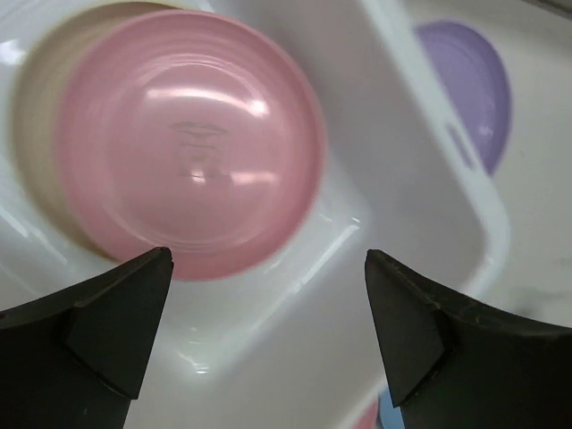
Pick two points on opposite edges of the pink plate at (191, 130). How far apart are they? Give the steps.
Physical span ≈ 18.8 cm
Edges: (61, 106), (319, 183)
Span in the image = √((319 - 61)² + (183 - 106)²) = 269 px
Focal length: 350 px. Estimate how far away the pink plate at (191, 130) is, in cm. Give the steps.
Distance from the camera = focal length × physical span / span in the image = 350 × 18.8 / 269 = 24.5 cm
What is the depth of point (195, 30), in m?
0.236
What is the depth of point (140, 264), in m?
0.121
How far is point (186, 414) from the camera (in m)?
0.356
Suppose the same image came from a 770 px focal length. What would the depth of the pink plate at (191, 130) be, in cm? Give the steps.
Distance from the camera = focal length × physical span / span in the image = 770 × 18.8 / 269 = 53.8 cm
